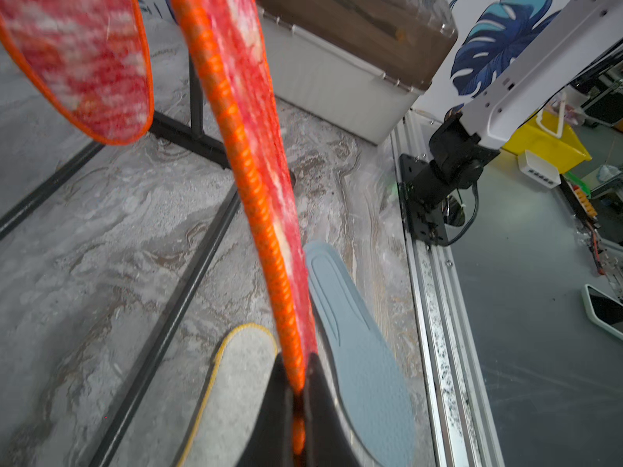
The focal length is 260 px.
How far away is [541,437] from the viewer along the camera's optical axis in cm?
35.9

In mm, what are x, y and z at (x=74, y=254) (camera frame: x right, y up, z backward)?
(-248, -20, -263)

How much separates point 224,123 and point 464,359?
1.407 ft

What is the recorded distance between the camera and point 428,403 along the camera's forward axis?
1.081 ft

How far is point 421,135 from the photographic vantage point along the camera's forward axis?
640mm

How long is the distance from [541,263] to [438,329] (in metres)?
0.336

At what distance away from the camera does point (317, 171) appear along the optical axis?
45.2cm

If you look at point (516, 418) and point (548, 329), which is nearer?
point (516, 418)

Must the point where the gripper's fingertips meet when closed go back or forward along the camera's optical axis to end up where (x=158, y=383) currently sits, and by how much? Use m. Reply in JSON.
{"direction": "forward", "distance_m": 0.145}

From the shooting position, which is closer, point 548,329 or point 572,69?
point 572,69

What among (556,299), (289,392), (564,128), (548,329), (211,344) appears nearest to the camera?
(289,392)

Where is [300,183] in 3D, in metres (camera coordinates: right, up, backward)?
(-0.020, 0.077, -0.425)

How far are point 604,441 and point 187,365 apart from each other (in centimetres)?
56.0

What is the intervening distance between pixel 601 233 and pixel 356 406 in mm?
800

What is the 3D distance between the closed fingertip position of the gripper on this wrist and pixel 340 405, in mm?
236

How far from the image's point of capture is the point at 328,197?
43.2 cm

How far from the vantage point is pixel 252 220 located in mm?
60

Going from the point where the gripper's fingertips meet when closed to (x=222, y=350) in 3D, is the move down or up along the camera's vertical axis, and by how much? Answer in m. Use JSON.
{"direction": "down", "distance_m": 0.065}

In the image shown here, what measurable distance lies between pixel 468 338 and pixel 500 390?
0.066m

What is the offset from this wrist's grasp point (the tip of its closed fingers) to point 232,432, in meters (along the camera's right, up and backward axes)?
(-0.070, -0.125, -0.148)

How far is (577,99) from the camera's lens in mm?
825

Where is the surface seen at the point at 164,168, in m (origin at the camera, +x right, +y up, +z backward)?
(-0.202, 0.084, -0.347)

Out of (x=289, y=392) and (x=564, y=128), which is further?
(x=564, y=128)

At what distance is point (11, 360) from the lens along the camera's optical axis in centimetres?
21.2

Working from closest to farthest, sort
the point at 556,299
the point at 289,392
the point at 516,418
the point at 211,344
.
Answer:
1. the point at 289,392
2. the point at 211,344
3. the point at 516,418
4. the point at 556,299

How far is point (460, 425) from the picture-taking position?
0.329m

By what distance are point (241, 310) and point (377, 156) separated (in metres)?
0.397
